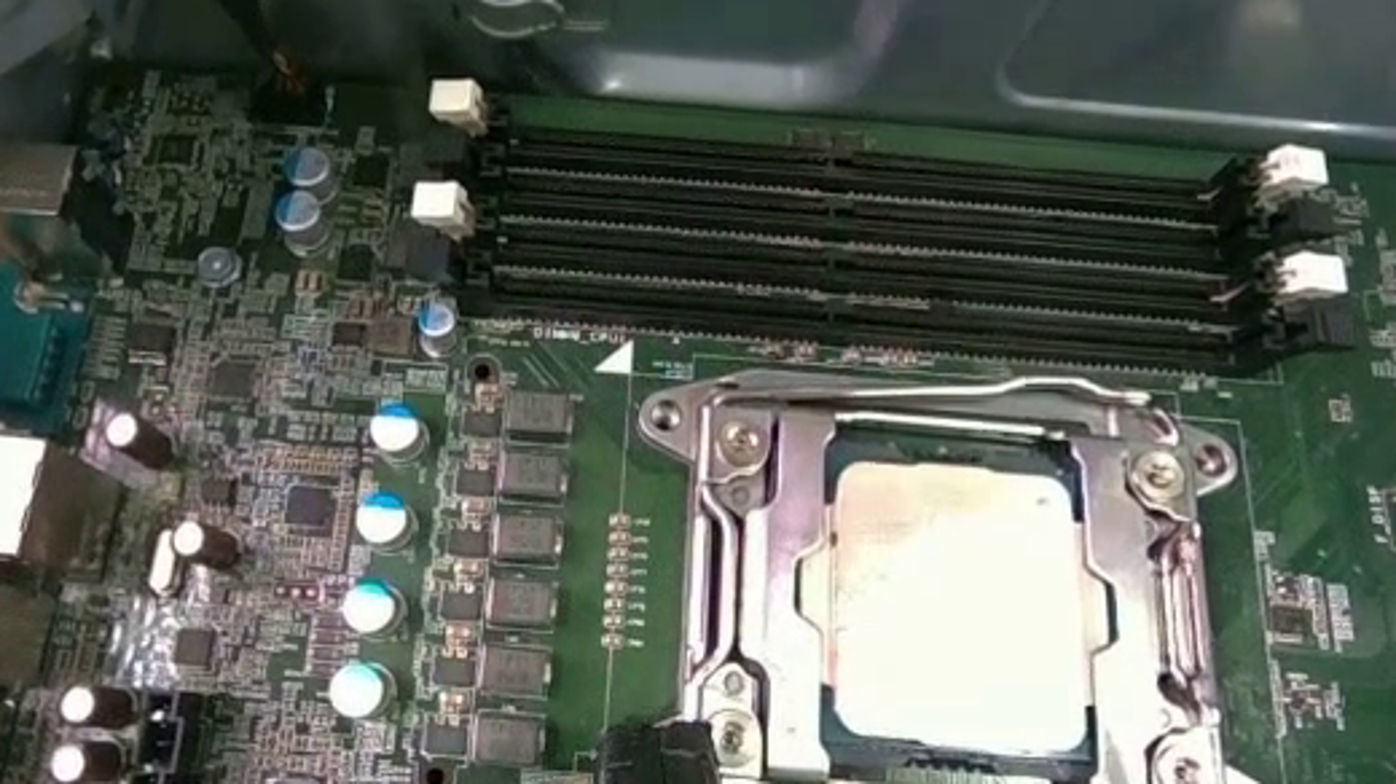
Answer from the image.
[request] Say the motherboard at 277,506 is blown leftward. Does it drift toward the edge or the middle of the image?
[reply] the edge
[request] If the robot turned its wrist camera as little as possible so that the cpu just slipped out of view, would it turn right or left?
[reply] left
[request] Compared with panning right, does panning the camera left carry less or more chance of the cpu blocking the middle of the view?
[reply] less
